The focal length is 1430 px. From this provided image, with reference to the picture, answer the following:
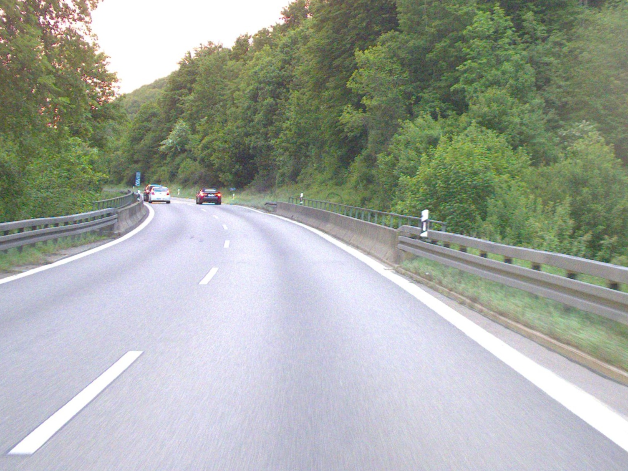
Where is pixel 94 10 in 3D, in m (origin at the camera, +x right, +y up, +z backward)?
(-9.23, 9.43, -60.34)

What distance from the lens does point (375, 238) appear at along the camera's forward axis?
44.2m

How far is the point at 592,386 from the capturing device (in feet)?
40.9

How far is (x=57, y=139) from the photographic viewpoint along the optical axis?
58162 mm

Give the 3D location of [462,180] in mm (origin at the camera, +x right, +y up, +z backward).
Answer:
(6870, 2515, -66010)

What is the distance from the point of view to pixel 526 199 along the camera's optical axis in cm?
6480

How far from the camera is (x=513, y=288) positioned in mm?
21123

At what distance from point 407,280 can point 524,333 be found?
34.3ft

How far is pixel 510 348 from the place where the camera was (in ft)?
51.4

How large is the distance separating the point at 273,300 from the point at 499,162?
4555 cm

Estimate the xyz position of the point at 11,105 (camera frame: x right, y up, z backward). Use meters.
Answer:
(-12.26, 5.23, -58.17)

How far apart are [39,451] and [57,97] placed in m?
53.1

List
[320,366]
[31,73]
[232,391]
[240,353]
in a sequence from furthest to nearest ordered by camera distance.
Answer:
[31,73]
[240,353]
[320,366]
[232,391]

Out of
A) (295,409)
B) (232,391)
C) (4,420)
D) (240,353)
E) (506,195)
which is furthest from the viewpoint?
(506,195)

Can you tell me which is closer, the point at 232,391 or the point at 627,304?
the point at 232,391

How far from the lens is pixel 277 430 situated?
9.83 m

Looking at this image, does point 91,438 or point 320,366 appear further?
point 320,366

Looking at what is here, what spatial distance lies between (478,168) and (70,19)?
1986 centimetres

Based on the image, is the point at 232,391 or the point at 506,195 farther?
the point at 506,195

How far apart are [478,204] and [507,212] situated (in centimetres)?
175

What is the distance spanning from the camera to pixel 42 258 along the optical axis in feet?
114

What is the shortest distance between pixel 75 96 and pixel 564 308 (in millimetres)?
35978

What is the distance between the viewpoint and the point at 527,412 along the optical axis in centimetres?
1078
